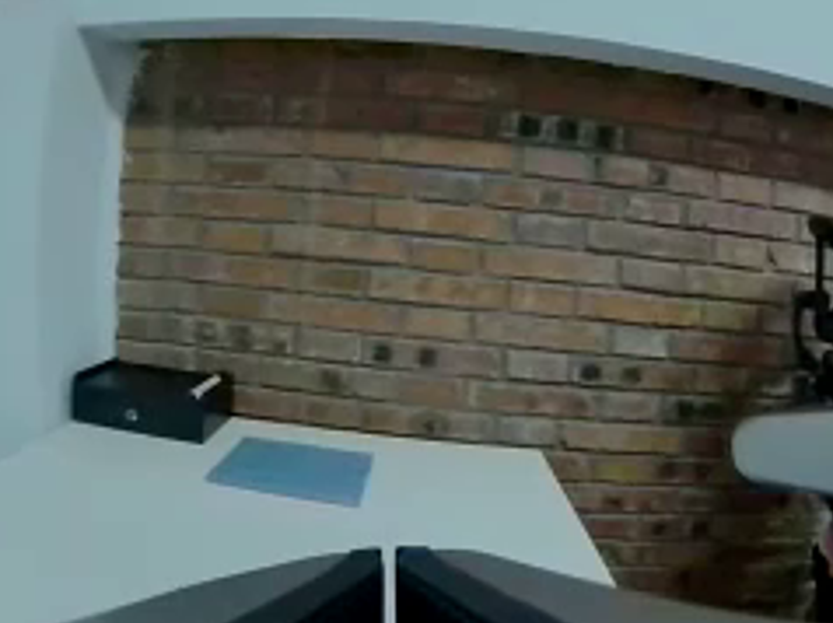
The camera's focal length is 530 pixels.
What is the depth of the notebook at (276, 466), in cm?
78.3
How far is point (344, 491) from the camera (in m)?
0.700
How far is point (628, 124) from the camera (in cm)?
85.4
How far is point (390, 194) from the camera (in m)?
0.893
